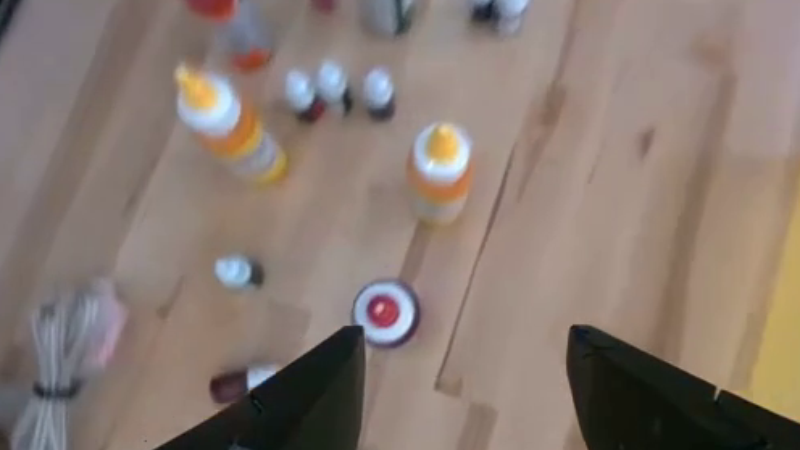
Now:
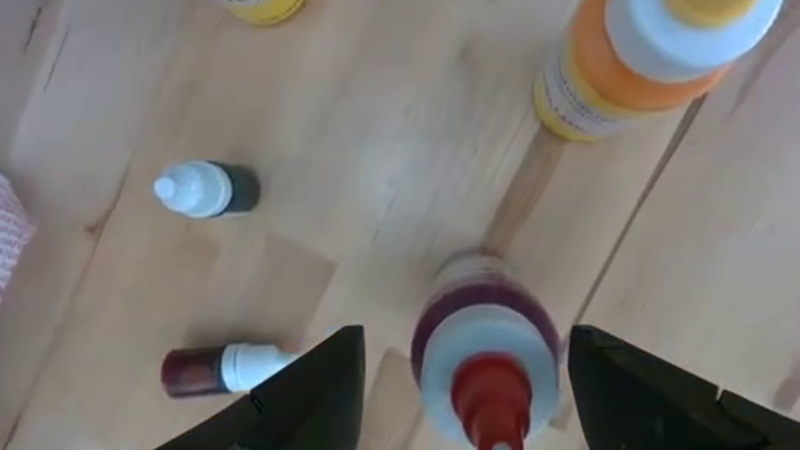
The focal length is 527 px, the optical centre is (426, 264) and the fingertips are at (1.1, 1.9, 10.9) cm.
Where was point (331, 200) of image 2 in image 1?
[305, 277]
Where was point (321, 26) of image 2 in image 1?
[293, 185]
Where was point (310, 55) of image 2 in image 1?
[289, 200]
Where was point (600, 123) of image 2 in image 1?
[439, 212]
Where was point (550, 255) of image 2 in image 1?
[435, 291]
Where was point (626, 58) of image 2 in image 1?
[427, 179]
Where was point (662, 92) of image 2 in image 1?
[448, 191]
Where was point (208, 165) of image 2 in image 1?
[241, 257]
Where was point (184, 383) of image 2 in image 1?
[224, 393]
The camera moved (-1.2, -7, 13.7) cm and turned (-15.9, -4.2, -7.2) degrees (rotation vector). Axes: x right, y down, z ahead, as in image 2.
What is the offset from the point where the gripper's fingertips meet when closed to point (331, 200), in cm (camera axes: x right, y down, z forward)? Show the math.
In image 1: (305, 277)
Lens distortion: small
Corrected for the turn = (305, 277) rotated by (15.9, 4.2, 7.2) degrees = (350, 116)
Shift in y = 116 - 200 = -84 px
Pixels from centre = 116 - 264 = -148 px
Depth = (focal length · move down - pixels from centre · move ahead) / shift = (527 · (-7) - (-148) · 13.7) / (-84) = (-3689 - (-2027.6)) / (-84) = -1661.4 / (-84) = 19.8 cm
Right of the camera = (x - centre x) · depth / focal length = (331 - 426) · 19.8 / 527 = -3.6 cm
Down from the camera = (y - centre y) · depth / focal length = (200 - 264) · 19.8 / 527 = -2.4 cm
From the fingertips = (right, down, depth) - fingertips = (-3.6, -2.4, 19.8) - (1.1, 1.9, 10.9) = (-4.7, -4.3, 8.9) cm
If I closed now, would that point be between the fingertips? no
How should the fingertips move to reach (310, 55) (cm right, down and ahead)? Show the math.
In image 1: (289, 200)
Lens distortion: small
Corrected for the turn = (289, 200) rotated by (15.9, 4.2, 7.2) degrees = (340, 29)
Shift in x = 340 - 310 = 30 px
Pixels from centre = 340 - 426 = -86 px
Depth = (focal length · move right - pixels from centre · move ahead) / shift = (527 · (-1.2) - (-86) · 13.7) / 30 = (-632.4 - (-1178.2)) / 30 = 545.8 / 30 = 18.2 cm
Right of the camera = (x - centre x) · depth / focal length = (310 - 426) · 18.2 / 527 = -4.0 cm
Down from the camera = (y - centre y) · depth / focal length = (55 - 264) · 18.2 / 527 = -7.2 cm
From the fingertips = (right, down, depth) - fingertips = (-4.0, -7.2, 18.2) - (1.1, 1.9, 10.9) = (-5.1, -9.1, 7.3) cm
If I closed now, would that point be between the fingertips? no
